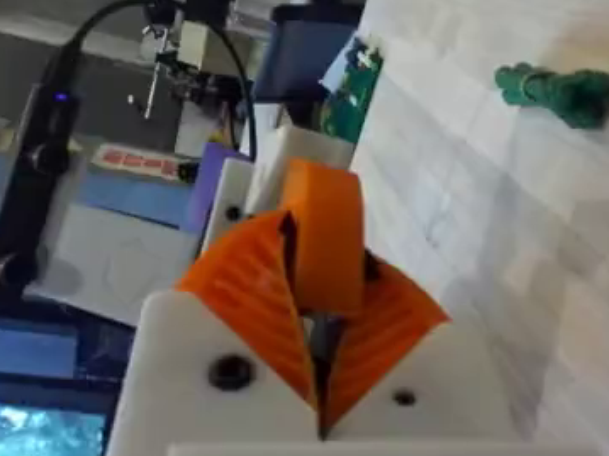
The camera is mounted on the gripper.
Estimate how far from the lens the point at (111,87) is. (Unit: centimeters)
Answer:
691.4 cm, roughly.
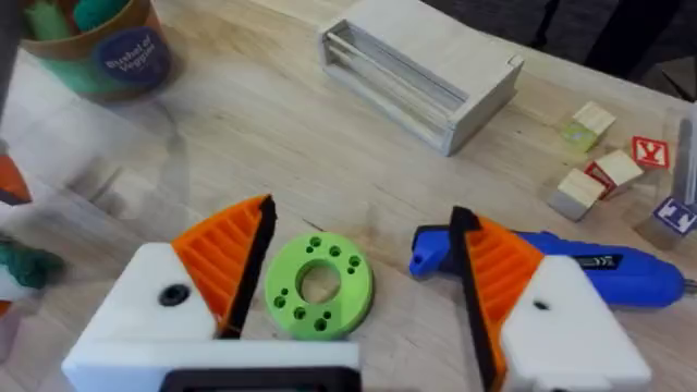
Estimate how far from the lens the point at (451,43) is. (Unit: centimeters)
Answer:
40.3 cm, roughly.
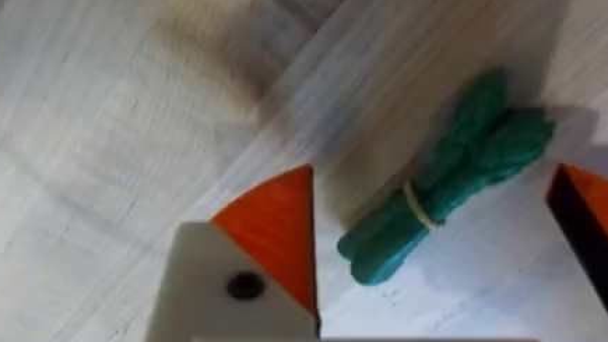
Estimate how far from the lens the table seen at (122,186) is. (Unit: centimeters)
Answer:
22.2 cm, roughly.
